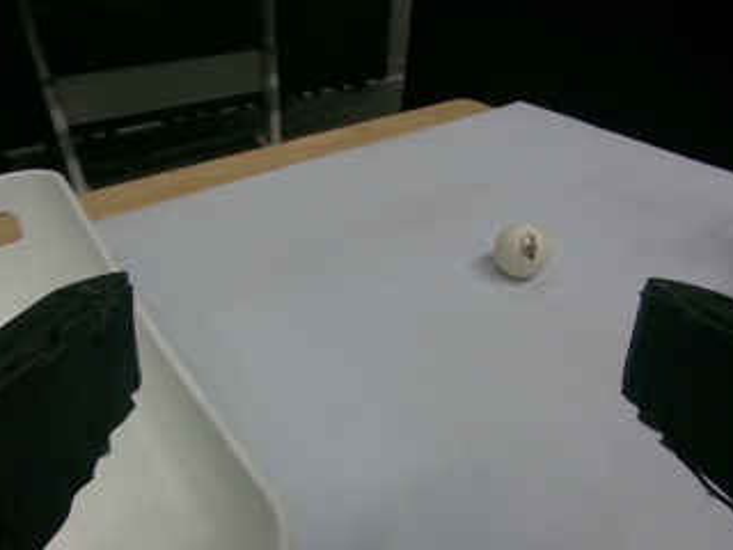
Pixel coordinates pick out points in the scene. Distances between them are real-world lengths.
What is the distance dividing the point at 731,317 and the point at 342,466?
0.686 feet

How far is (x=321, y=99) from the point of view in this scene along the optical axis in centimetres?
269.5

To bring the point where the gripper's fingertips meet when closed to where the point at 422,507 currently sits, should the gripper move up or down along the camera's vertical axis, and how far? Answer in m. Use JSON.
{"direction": "down", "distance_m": 0.101}

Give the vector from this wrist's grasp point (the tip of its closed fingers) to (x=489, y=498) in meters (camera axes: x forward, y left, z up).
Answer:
(0.126, -0.056, -0.099)

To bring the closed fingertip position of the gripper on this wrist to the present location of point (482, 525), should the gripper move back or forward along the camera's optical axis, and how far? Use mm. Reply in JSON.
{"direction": "forward", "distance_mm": 115}

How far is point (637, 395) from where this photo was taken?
0.265ft

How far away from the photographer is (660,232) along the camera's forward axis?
0.45 meters

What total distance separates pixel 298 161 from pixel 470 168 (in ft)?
0.60

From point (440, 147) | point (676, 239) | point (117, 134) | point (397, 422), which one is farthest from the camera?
point (117, 134)

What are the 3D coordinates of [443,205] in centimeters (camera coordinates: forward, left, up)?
(46.8, -7.0, 6.5)

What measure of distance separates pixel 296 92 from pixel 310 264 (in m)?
2.29

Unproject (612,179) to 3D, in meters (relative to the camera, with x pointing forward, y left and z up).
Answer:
(0.532, -0.255, 0.099)

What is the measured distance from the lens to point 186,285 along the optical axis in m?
0.35

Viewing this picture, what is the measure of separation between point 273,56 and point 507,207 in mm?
1574

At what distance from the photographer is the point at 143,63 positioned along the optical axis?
164.6 centimetres

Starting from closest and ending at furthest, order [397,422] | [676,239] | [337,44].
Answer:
[397,422] → [676,239] → [337,44]

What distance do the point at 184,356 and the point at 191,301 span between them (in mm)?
53

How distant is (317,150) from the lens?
59.8 cm

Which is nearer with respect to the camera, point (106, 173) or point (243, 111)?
point (106, 173)

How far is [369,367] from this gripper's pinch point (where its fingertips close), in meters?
0.19

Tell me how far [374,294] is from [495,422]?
0.12m

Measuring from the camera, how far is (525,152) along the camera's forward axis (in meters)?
0.57

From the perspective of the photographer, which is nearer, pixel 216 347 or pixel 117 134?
pixel 216 347

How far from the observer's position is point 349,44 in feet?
8.10

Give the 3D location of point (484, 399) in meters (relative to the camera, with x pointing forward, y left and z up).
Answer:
(0.288, -0.067, -0.071)

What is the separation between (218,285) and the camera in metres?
0.35
